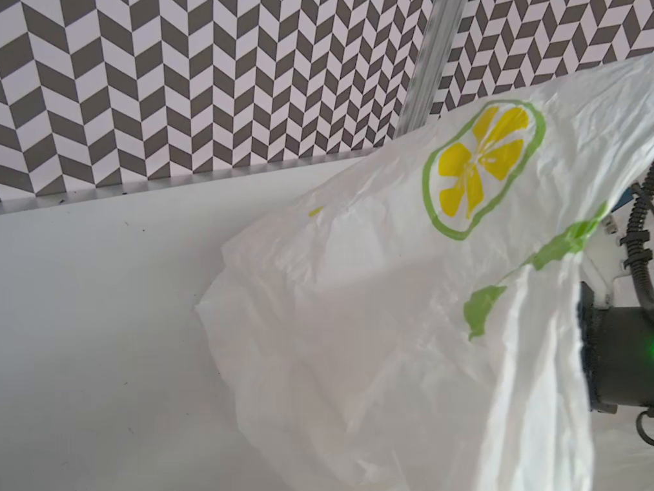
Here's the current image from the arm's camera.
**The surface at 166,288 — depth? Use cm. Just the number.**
44

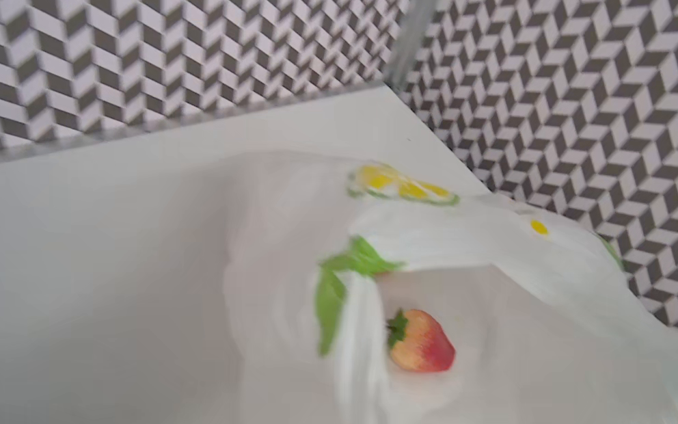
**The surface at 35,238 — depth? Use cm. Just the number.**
43

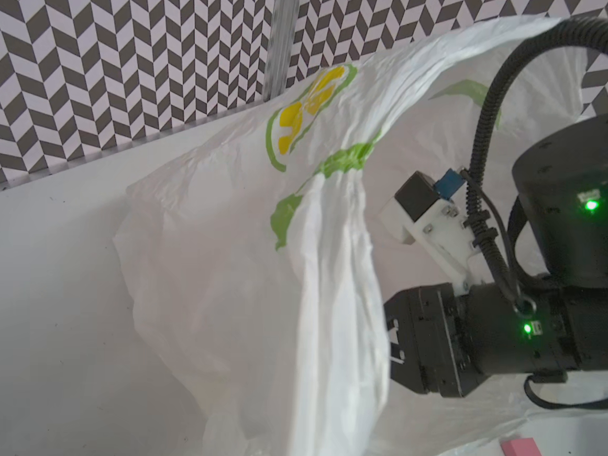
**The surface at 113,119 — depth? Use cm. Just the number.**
50

